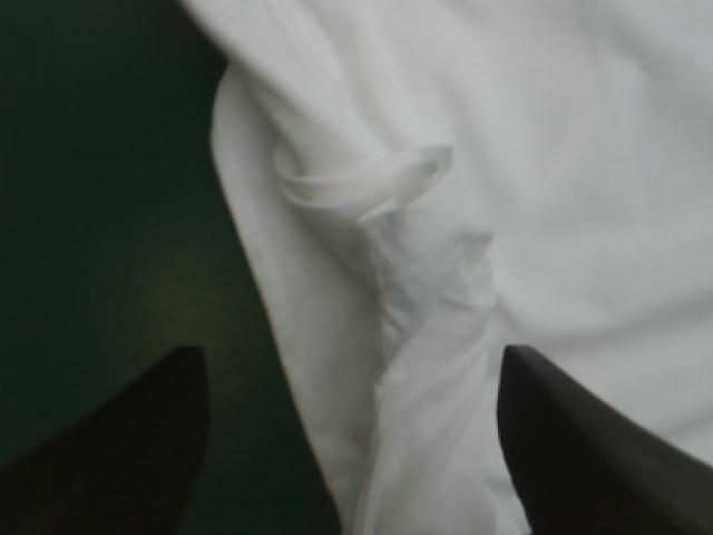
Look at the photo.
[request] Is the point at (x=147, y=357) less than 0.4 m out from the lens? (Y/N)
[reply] Y
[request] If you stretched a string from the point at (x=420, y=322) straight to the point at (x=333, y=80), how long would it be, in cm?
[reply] About 8.9 cm
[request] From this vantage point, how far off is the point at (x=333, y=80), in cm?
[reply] About 19.4 cm
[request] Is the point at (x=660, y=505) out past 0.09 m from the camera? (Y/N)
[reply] N
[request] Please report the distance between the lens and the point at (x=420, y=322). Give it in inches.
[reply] About 7.1 in
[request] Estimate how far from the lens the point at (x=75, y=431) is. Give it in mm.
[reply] About 83 mm
